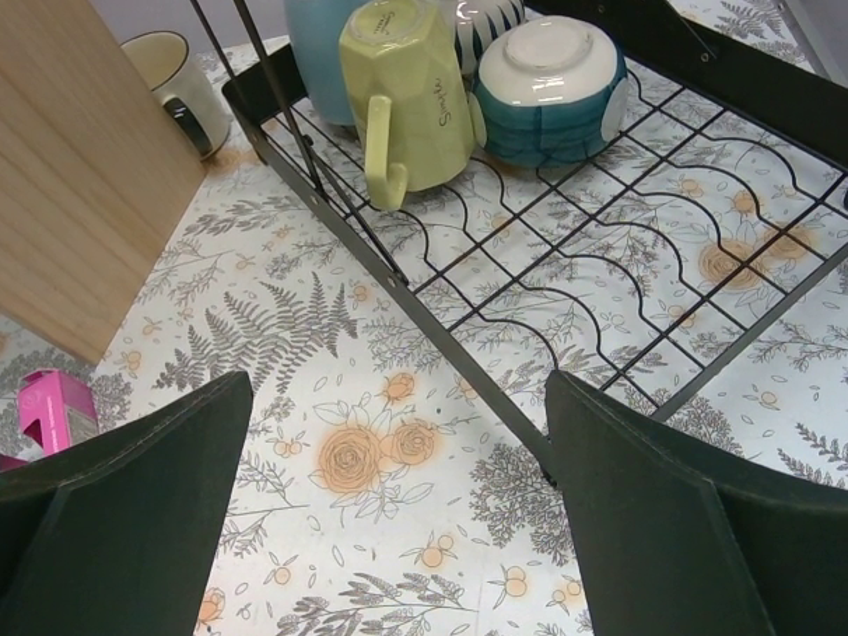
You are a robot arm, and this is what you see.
Which direction, left or right in the image, do you nudge the yellow-green mug @ (398,56) to move it farther from the cream mug @ (168,69)?
Right
From the camera, which is not to the right of the other, the yellow-green mug @ (398,56) or the cream mug @ (168,69)?
The cream mug
Suppose the pink carton @ (56,409) gets flicked horizontally so it crosses the whole picture before leaving. Does it go right or left?
Right
